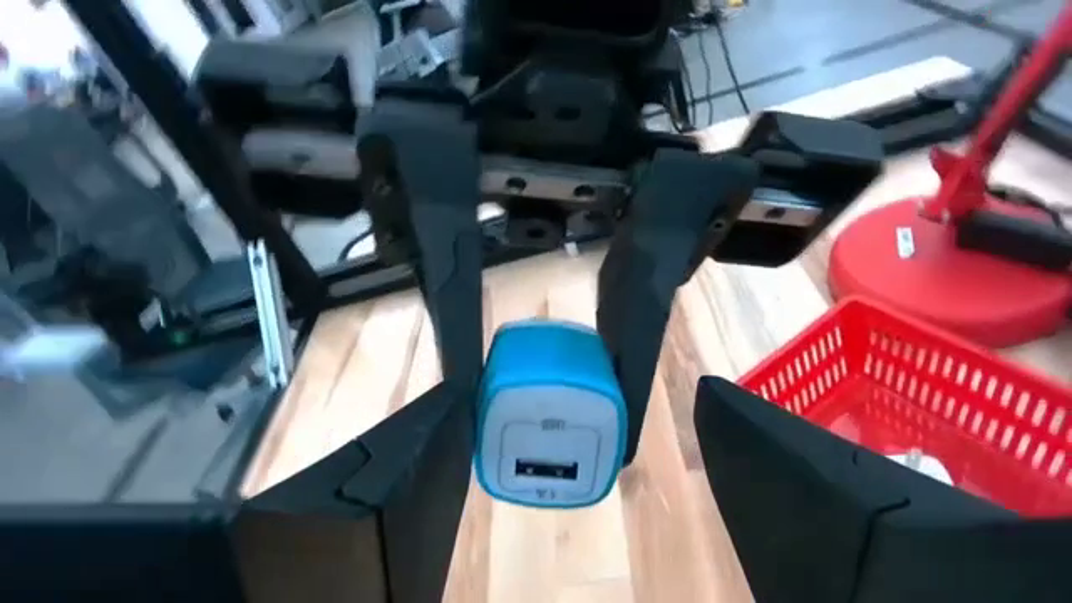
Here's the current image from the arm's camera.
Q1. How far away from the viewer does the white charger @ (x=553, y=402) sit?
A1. The camera is 10.1 cm from the white charger @ (x=553, y=402).

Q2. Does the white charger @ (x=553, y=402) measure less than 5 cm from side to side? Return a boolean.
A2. true

